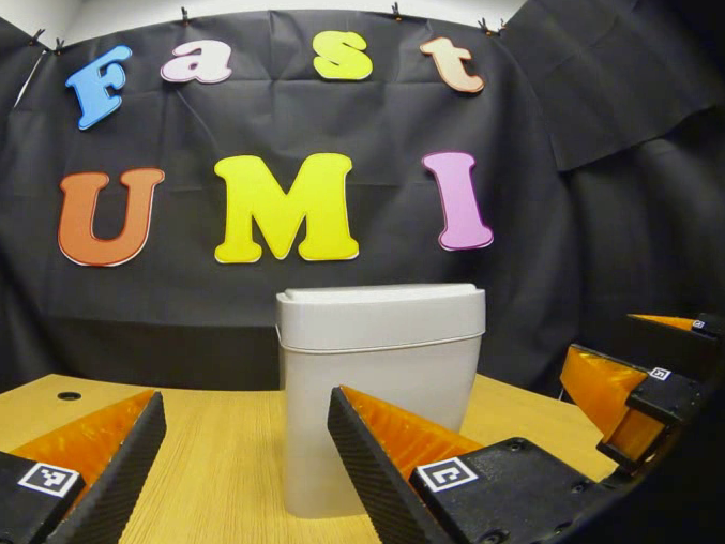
Input: What's the z-distance of point column 262, row 493 from the camera?
Output: 33.2 cm
Input: If you stretched a string from point column 38, row 413 straight to the wooden desk near column 211, row 490, how long would it be?
Output: 36.9 cm
Input: the depth at the wooden desk near column 211, row 490?
Output: 31.3 cm
Input: Looking at this photo, is point column 362, row 176 or the white bin near column 378, row 383 farther from where the picture was taken?
Output: point column 362, row 176
Input: which one closer to camera, point column 453, row 292 or point column 255, row 166?
Output: point column 453, row 292
Input: What's the distance to point column 38, row 413 from the camera position?
Output: 34.1 cm
Input: Looking at this photo, what's the depth of point column 304, row 402?
Output: 27.3 cm
Input: I'd like to know the distance between point column 262, row 493 and the white bin near column 378, row 383.
Output: 24.2 cm
